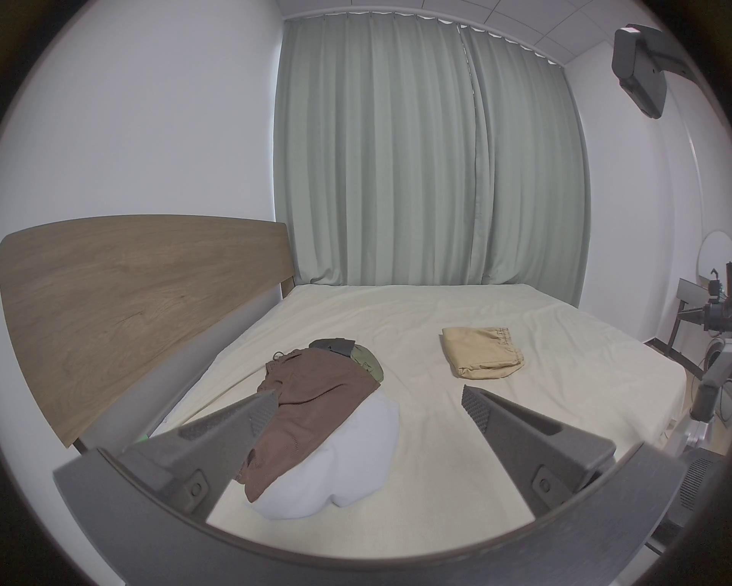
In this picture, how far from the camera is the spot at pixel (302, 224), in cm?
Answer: 132.6 centimetres.
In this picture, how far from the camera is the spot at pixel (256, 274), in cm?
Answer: 93.7 centimetres.
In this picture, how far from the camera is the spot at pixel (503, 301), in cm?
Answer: 107.9 centimetres.
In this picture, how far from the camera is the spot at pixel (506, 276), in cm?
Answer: 143.3 centimetres.
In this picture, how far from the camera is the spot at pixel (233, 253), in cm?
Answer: 75.0 centimetres.
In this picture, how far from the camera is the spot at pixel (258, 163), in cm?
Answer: 100.9 centimetres.
